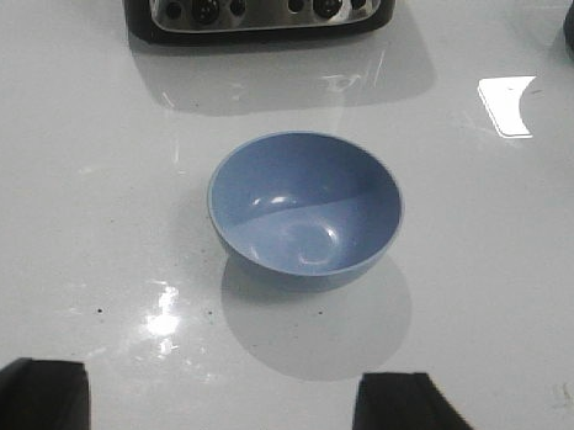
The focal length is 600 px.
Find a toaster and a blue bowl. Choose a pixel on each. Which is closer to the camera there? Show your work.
Toaster: pixel (159, 21), depth: about 58.0 cm
Blue bowl: pixel (304, 203), depth: about 47.8 cm
Compare the depths: 47.8 < 58.0
Closer: blue bowl
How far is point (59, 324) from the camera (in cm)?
42.3
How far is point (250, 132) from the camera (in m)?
0.54
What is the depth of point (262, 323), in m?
0.42
